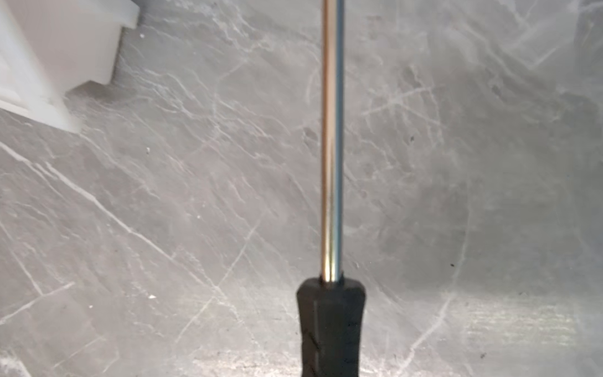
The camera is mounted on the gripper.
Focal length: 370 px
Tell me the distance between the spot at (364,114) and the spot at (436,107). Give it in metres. 0.033 m
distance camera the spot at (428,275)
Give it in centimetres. 16.5 cm
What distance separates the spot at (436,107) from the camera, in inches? 6.6 in
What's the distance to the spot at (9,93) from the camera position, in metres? 0.175 m
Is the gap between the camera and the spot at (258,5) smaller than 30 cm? Yes
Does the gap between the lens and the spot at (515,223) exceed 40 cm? No
